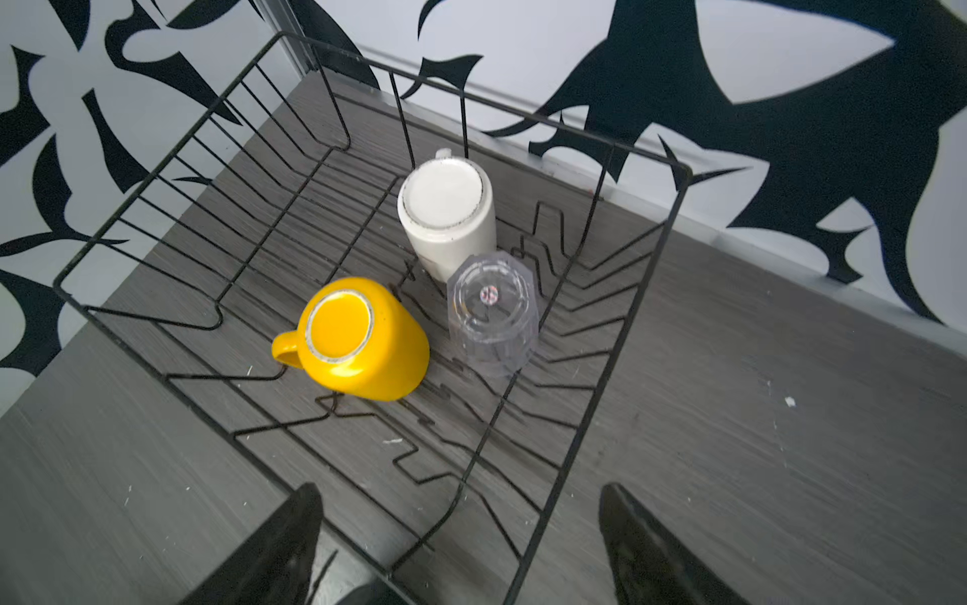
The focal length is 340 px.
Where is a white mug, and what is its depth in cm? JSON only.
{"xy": [444, 204], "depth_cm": 27.4}
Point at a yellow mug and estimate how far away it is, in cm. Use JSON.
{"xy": [357, 343], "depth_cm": 22.8}
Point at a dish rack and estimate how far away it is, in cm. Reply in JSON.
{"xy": [438, 471], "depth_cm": 31.1}
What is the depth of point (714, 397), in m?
0.31
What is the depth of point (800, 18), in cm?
22.9
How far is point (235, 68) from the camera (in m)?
0.49
